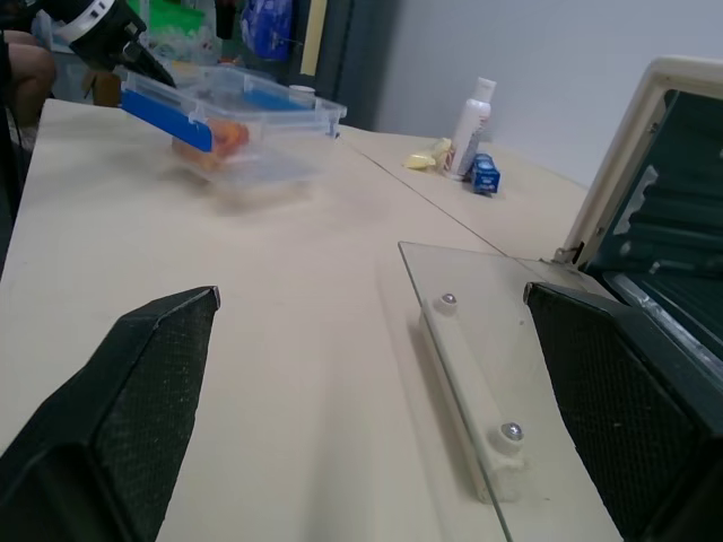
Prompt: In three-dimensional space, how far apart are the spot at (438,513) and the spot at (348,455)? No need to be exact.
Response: Approximately 4 centimeters.

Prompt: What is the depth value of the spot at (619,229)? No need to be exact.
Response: Approximately 35 centimeters.

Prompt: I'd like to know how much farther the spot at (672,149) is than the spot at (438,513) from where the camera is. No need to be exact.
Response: Approximately 14 centimeters.

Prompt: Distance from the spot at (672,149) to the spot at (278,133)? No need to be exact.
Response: Approximately 30 centimeters.

